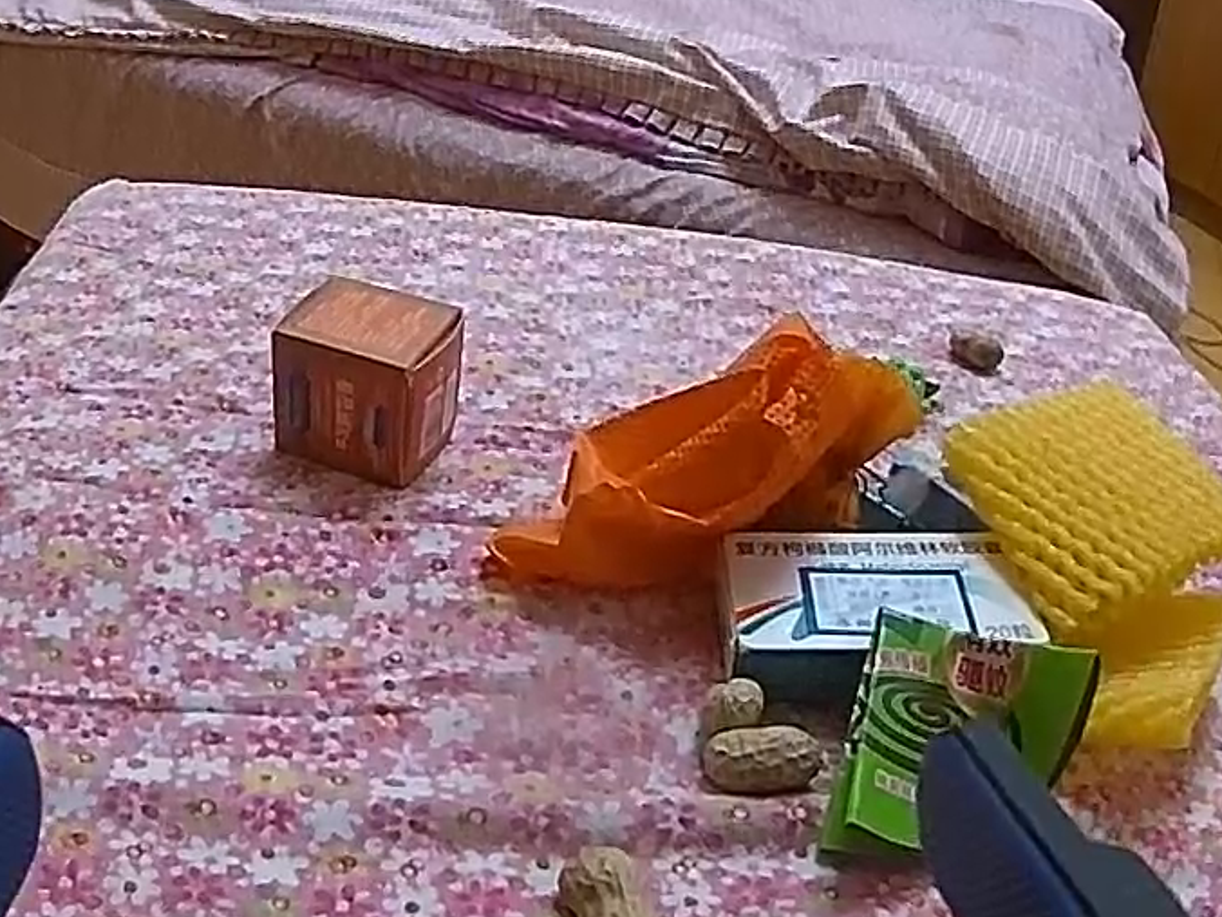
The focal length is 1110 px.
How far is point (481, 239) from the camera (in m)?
0.513
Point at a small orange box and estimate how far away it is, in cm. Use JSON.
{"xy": [366, 364], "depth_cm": 32.7}
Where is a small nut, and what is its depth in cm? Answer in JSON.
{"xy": [606, 903], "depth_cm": 21.1}
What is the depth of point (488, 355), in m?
0.424
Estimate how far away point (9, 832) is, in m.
0.100
